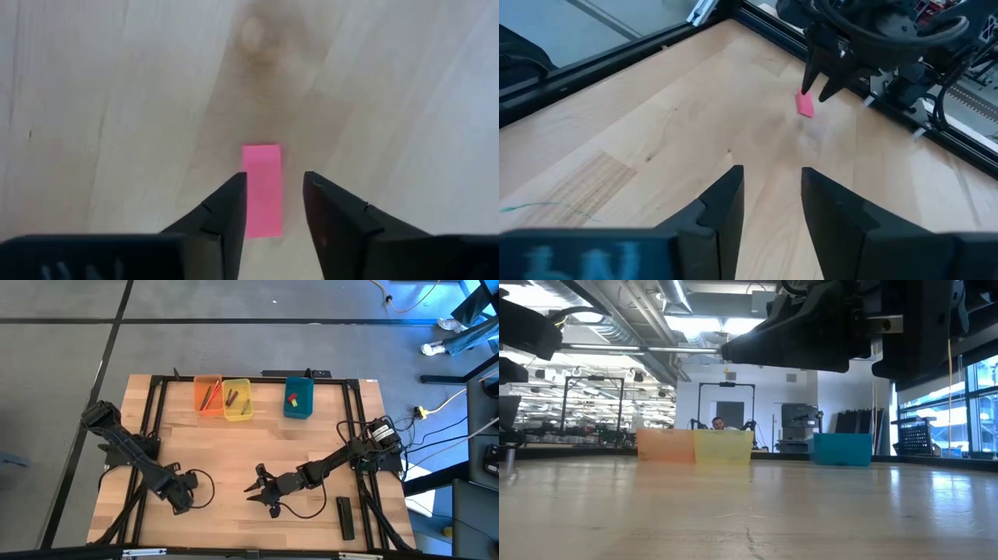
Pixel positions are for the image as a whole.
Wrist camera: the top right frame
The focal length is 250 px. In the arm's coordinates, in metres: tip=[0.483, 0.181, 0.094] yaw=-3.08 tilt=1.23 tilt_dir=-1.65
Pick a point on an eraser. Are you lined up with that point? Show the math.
Eraser: pixel (805, 104)
Where the gripper would land if lowered straight down: (708, 265)
Error right in the picture ≈ 0.112 m
Error up in the picture ≈ 0.238 m
Picture right, in the arm's axes = (cos(yaw), sin(yaw)) = (cos(-3.08), sin(-3.08)) = (-0.998, -0.062)
Picture up, in the arm's axes = (-sin(yaw), cos(yaw)) = (0.062, -0.998)
Move = error right × picture right + error up × picture up = 0.112 × (-0.998, -0.062) + 0.238 × (0.062, -0.998) = (-0.097, -0.244) m
Goal = tip + move = (0.483, 0.181) + (-0.097, -0.244) = (0.386, -0.063) m
Length of the move = √((-0.097)² + (-0.244)²) = 0.263 m
Lined up (within 0.02 m)? 0.263 ≥ 0.02, so no
